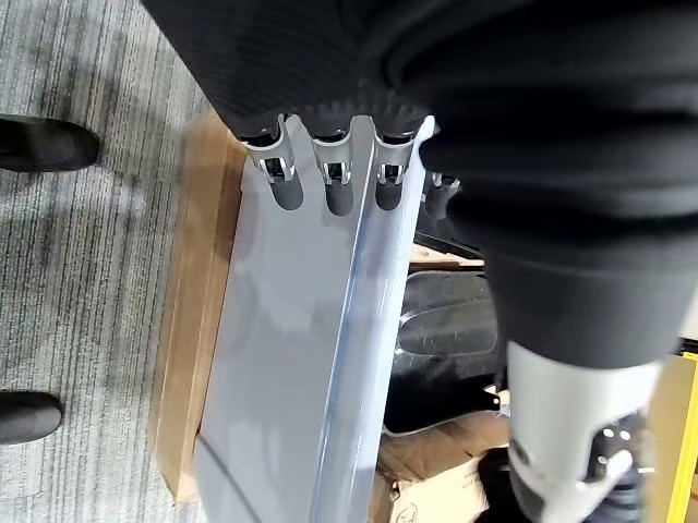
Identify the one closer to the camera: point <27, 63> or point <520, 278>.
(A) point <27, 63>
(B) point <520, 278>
(B)
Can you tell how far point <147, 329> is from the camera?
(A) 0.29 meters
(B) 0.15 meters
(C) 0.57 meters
(C)
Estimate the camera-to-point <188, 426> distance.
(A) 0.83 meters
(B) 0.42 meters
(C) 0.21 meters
(B)
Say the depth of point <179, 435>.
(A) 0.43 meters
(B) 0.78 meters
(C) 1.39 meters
(A)
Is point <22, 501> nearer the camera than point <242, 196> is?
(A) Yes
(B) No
(B)
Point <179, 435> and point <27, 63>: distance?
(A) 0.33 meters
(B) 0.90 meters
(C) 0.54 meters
(C)
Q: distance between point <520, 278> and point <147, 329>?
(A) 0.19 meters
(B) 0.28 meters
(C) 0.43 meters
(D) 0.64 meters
(D)
